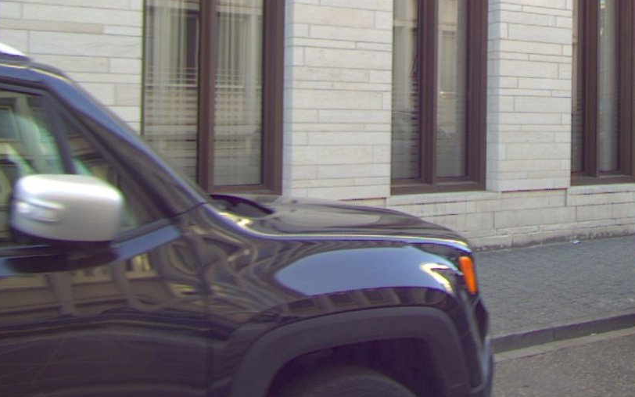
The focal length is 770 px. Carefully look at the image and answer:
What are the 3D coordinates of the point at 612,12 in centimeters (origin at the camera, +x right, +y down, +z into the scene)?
(378, -228, 936)

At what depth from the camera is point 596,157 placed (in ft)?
31.5

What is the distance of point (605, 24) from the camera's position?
9514mm

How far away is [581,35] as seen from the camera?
29.5ft

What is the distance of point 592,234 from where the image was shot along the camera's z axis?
8626mm

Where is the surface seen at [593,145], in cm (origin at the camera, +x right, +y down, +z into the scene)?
(337, -60, 913)

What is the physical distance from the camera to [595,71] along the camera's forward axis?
940cm

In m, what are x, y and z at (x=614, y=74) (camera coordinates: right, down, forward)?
(3.76, -1.49, 9.32)

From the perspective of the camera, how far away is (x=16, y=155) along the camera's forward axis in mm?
1984

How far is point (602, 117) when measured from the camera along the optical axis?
31.8 feet

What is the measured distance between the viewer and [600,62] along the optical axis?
960 cm

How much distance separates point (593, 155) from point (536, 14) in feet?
6.46

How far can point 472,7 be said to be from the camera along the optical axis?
8137 millimetres
